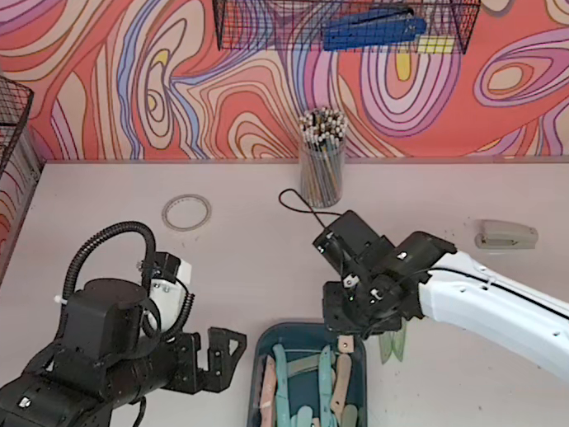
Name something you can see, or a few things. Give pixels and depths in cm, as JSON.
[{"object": "masking tape roll", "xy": [209, 212], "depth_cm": 114.7}]
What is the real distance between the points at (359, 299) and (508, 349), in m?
0.200
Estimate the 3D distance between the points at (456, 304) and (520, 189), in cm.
69.8
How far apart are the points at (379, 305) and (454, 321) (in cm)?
7.9
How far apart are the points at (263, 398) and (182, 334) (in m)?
0.307
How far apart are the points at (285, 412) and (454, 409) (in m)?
0.255
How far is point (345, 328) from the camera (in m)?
0.774
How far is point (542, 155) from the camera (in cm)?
127.5
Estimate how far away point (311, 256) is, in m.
0.720
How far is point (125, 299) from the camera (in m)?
0.544
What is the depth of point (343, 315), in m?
0.781
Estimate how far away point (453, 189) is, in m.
1.187
